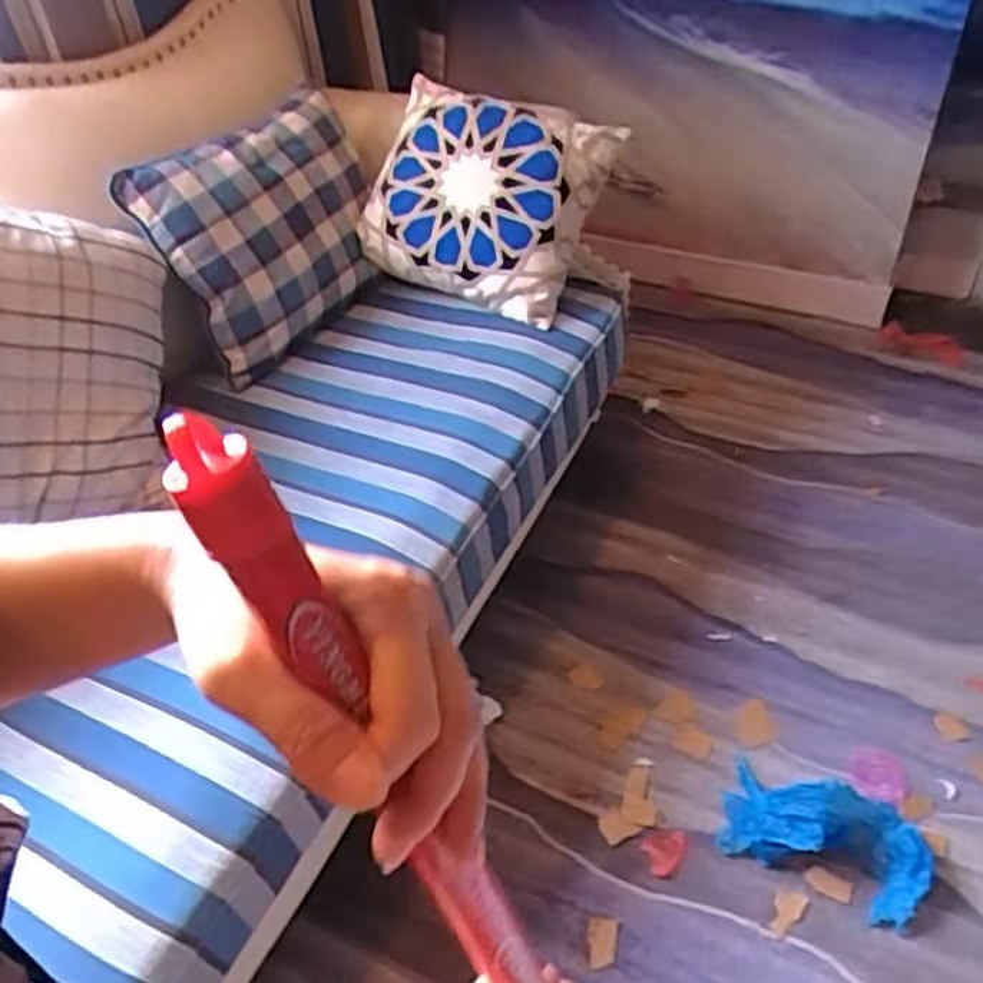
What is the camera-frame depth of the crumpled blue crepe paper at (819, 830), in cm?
121.9
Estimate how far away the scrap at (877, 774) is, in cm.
131.5
